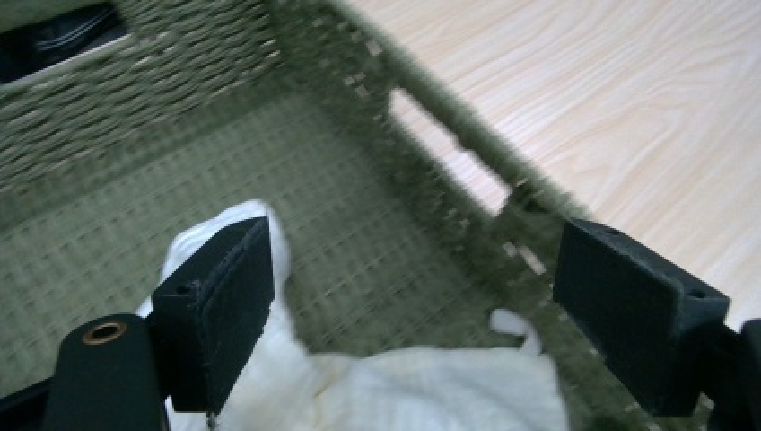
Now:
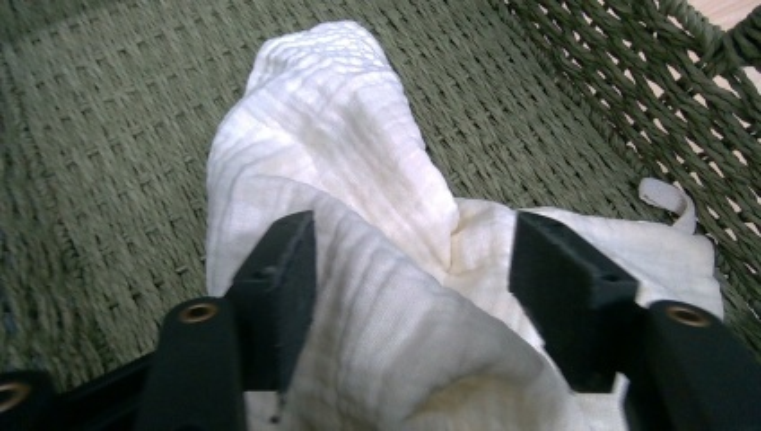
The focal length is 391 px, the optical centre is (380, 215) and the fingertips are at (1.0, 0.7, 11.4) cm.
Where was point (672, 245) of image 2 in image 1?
[520, 367]
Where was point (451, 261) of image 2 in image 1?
[317, 418]
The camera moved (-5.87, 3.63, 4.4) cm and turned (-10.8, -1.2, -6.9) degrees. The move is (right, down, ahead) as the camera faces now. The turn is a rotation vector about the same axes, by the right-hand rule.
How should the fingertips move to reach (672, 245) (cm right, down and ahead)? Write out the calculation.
Match in image 1: (520, 367)
Lens distortion: small
Corrected for the turn = (520, 367) rotated by (10.8, 1.2, 6.9) degrees = (507, 303)
Disparity in x = 507 - 672 = -165 px
Pixels from centre = 507 - 380 = 127 px
Depth = (focal length * move right - pixels from centre * move ahead) / disparity = (391 * (-5.87) - 127 * 4.4) / (-165) = (-2295.17 - 558.8) / (-165) = -2853.97 / (-165) = 17.3 cm
Right of the camera = (x - centre x) * depth / focal length = (672 - 380) * 17.3 / 391 = 12.9 cm
Down from the camera = (y - centre y) * depth / focal length = (245 - 215) * 17.3 / 391 = 1.3 cm
From the fingertips = (right, down, depth) - fingertips = (12.9, 1.3, 17.3) - (1.0, 0.7, 11.4) = (11.9, 0.6, 5.9) cm
Would closing now pinch that exact spot? no
